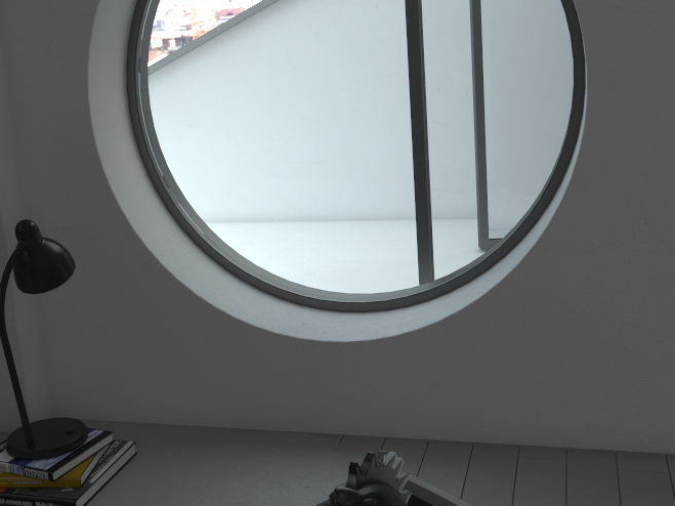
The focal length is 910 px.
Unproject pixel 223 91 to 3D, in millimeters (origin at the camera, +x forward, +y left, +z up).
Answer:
(22892, 2898, 4111)

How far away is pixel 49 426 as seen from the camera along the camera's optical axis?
8.75ft

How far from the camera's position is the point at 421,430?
276cm

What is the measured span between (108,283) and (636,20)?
1.74 metres

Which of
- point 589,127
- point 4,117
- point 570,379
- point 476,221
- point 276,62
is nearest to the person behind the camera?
point 589,127

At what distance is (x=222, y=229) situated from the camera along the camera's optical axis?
22979mm

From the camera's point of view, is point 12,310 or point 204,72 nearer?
point 12,310

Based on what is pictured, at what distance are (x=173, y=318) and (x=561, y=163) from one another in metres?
1.28

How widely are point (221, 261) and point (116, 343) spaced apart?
44cm

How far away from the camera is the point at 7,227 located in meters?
2.81

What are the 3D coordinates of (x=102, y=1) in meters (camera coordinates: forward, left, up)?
(2.69, 0.71, 0.76)

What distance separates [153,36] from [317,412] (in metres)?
32.1

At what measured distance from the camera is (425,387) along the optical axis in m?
2.72

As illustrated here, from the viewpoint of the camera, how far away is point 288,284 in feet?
67.0

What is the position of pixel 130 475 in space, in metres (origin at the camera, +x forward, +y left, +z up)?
(2.63, 0.60, -0.65)

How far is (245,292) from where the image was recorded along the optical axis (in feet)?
9.83

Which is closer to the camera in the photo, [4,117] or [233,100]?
[4,117]

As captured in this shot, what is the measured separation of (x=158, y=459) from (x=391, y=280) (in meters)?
19.0

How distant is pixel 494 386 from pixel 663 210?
68cm

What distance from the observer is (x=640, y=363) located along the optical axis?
8.36 ft

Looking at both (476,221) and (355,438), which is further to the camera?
(476,221)

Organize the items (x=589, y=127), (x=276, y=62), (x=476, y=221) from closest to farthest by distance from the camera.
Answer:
(x=589, y=127) → (x=276, y=62) → (x=476, y=221)

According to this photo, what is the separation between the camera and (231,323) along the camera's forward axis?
2.82 m
